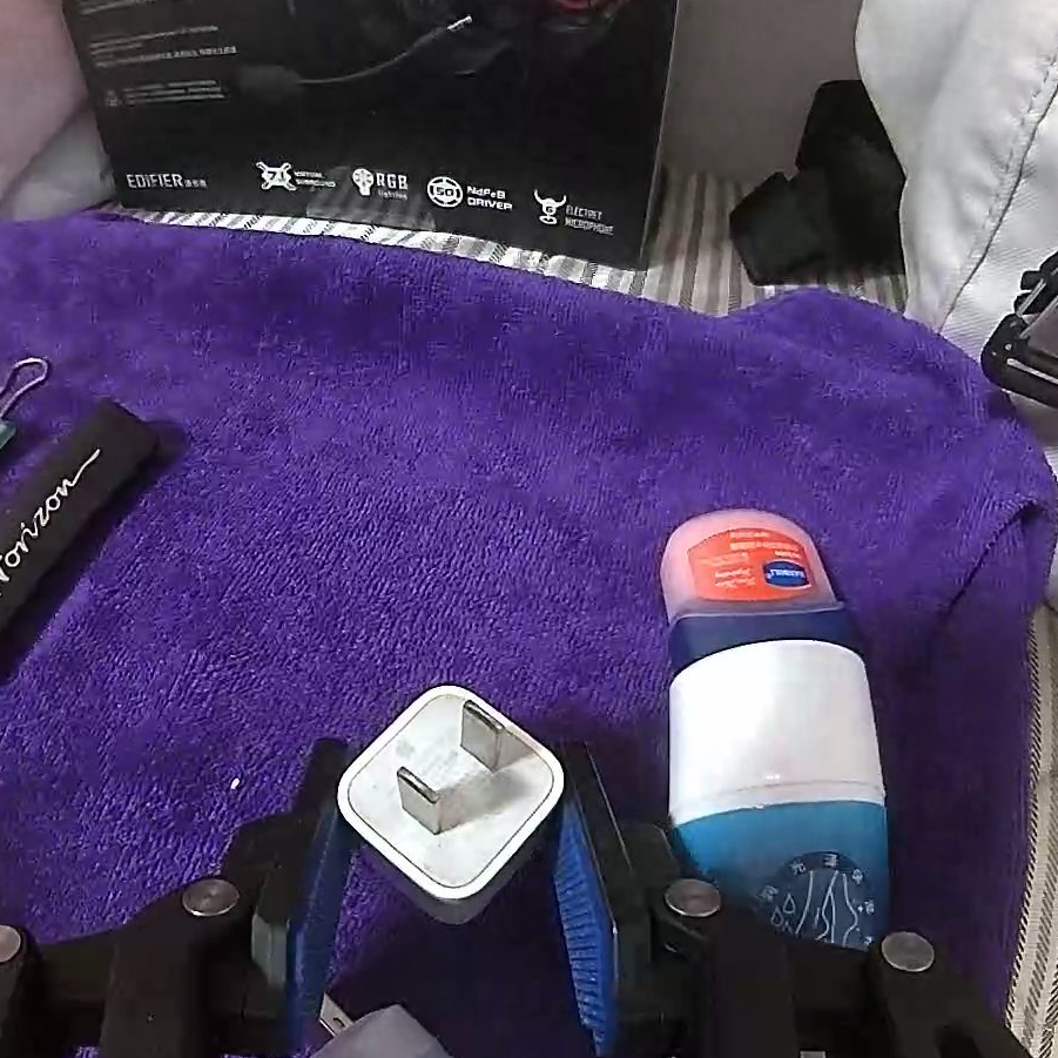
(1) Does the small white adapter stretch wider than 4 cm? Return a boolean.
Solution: False
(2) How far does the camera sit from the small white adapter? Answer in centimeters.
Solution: Roughly 10.2 cm
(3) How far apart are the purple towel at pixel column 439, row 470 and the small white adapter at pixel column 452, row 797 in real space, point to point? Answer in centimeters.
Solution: Roughly 8.4 cm
